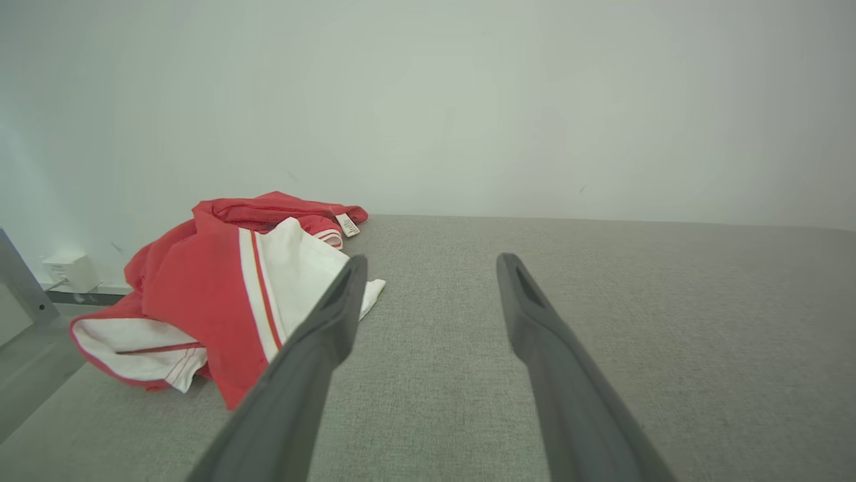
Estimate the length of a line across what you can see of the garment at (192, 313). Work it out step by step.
Physical size ~ 21.4 cm
Edges: (138, 385), (284, 194)
Size in the image = sqrt((284 - 138)**2 + (385 - 194)**2) = 240 px
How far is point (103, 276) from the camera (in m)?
0.76
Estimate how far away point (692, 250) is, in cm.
39.5
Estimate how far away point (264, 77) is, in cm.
55.5
